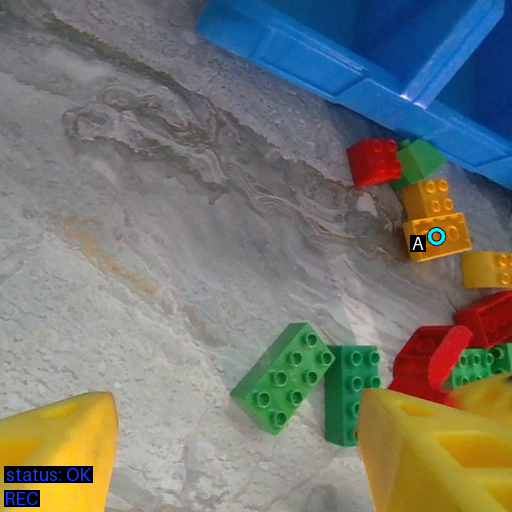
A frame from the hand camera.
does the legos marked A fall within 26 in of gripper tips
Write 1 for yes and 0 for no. 1
